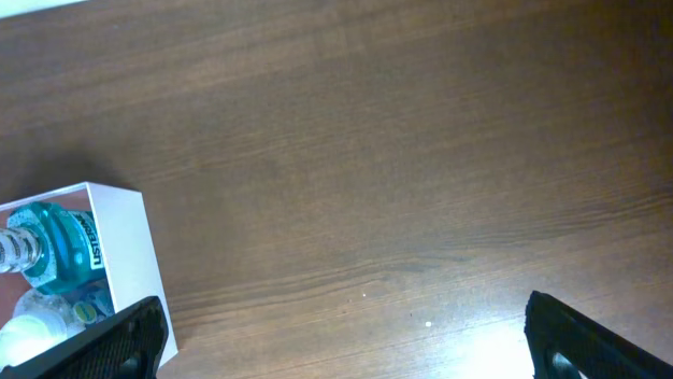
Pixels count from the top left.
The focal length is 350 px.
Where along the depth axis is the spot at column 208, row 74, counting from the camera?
0.427 meters.

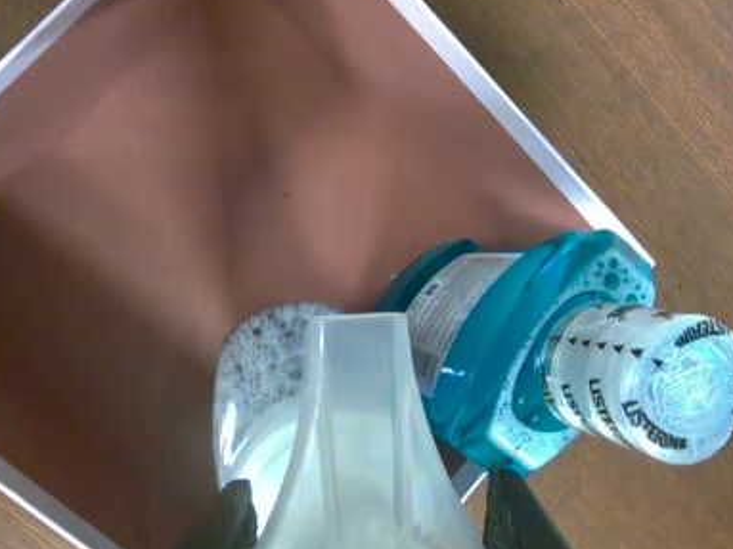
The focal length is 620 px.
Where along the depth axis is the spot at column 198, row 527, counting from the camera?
0.075 meters.

